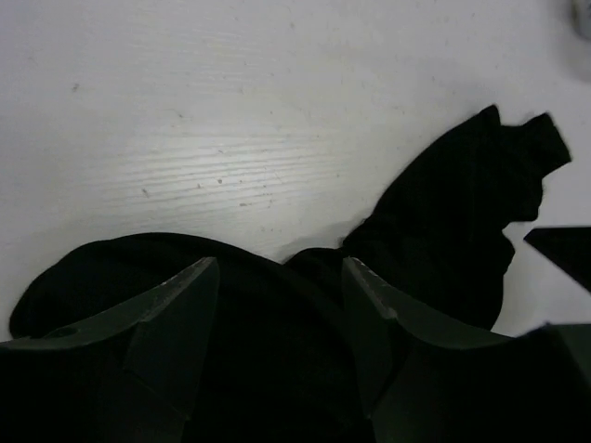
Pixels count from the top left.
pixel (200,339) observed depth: 13 cm.
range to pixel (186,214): 21 cm.
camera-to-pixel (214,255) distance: 21 cm.
